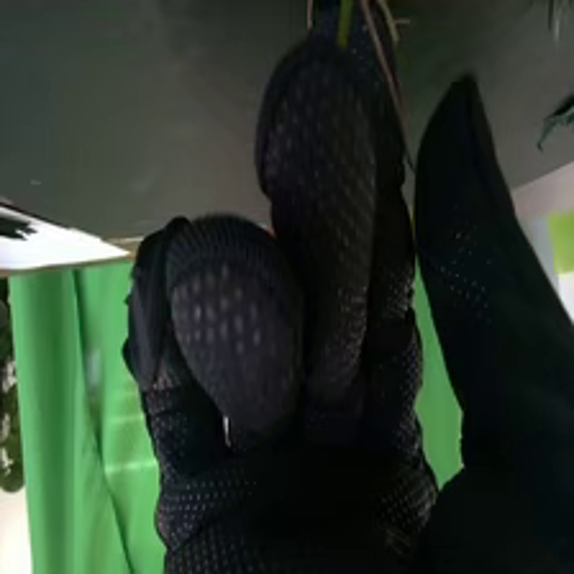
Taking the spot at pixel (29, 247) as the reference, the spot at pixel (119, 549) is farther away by 103.4 centimetres.
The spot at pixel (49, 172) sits 17.2 centimetres from the camera.
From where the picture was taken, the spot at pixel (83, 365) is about 124.3 centimetres away.
